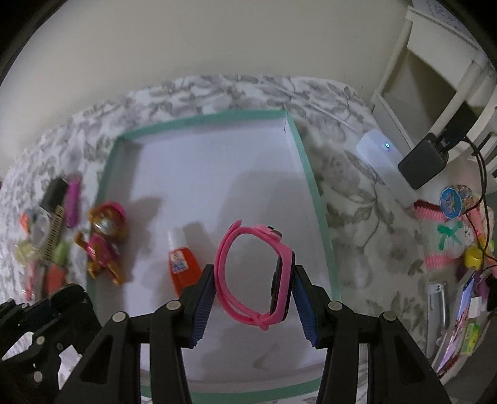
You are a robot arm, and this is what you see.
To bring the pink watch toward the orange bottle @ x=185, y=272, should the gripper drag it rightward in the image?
no
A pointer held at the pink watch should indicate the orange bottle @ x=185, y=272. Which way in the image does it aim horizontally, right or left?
left
